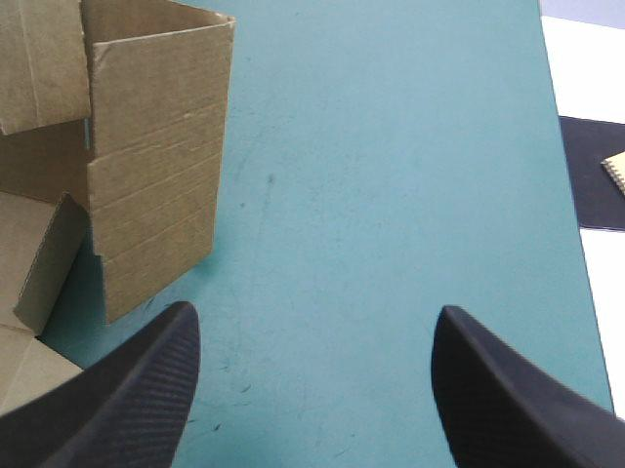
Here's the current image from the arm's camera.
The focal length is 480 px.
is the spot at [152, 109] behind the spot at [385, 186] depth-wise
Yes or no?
No
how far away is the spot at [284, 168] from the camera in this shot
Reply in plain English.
Maybe 46.5 centimeters.
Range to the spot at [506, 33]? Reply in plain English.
The spot at [506, 33] sits about 59.9 centimeters away.
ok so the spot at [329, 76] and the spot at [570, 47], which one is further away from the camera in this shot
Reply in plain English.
The spot at [570, 47], it's more distant.
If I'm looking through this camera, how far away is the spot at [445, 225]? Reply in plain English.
The camera is 46.7 centimeters from the spot at [445, 225].
